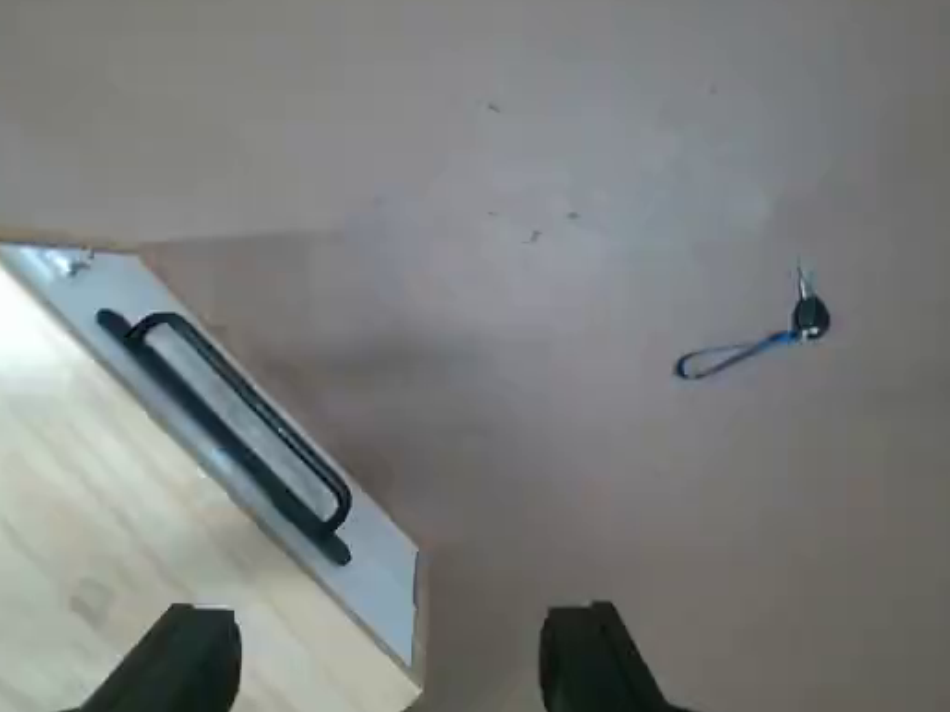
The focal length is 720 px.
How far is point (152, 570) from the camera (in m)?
0.38
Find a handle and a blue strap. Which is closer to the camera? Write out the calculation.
Handle: pixel (316, 528), depth ≈ 41.7 cm
Blue strap: pixel (735, 353), depth ≈ 57.4 cm
Compare the depths: 41.7 < 57.4
Closer to the camera: handle
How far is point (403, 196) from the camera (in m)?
0.55
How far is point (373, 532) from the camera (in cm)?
52.7
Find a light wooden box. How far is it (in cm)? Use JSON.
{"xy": [37, 498], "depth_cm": 37.2}
